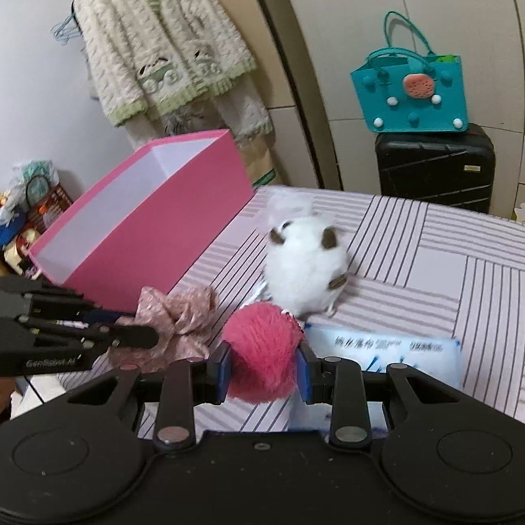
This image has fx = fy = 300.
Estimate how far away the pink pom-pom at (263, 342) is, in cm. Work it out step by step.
True size ≈ 4.7 cm
Edge pixels: (259, 302), (269, 401)
Size in the image = √((269 - 259)² + (401 - 302)²) = 100 px
Distance from the camera = focal length · true size / size in the image = 300 · 4.7 / 100 = 14.1 cm
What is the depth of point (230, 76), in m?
0.899
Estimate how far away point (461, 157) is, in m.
0.599
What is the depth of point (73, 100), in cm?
103.5
